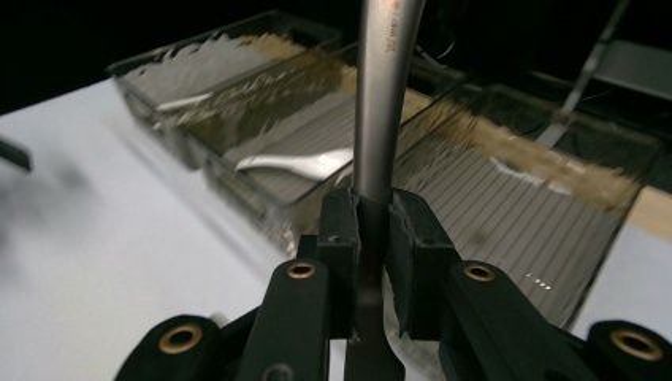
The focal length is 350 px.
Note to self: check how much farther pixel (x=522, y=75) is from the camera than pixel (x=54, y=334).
About 126.9 cm
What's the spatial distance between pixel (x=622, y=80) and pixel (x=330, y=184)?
About 156.8 cm
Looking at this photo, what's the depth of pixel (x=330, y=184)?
About 26.6 cm
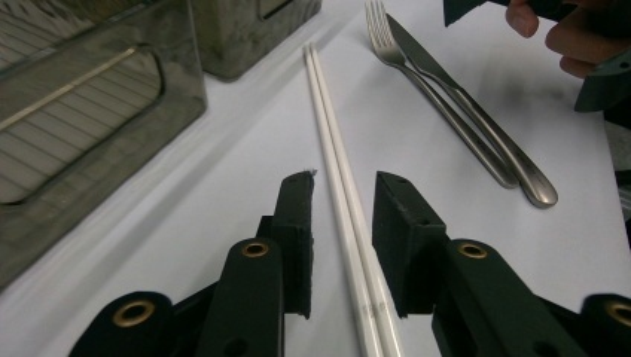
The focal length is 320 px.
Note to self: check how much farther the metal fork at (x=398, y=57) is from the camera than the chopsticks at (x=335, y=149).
About 6.7 cm
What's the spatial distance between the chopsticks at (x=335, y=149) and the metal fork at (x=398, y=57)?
About 12.0 cm
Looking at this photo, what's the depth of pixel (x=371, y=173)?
About 19.5 cm
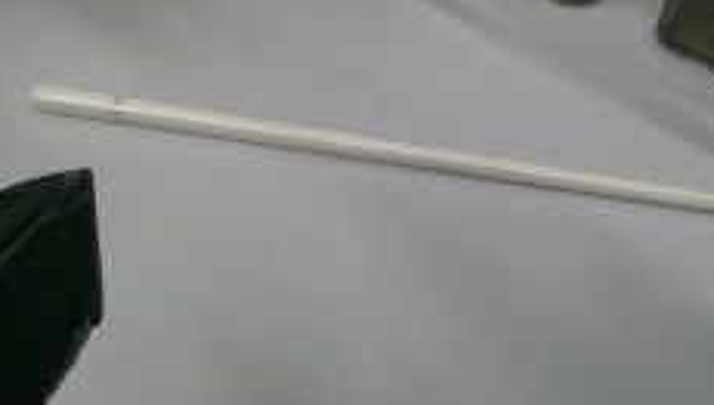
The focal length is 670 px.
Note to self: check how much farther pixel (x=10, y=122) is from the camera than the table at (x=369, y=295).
About 4.9 cm
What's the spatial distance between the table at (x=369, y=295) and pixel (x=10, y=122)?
About 13.4 cm
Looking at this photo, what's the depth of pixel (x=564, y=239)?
About 17.2 cm
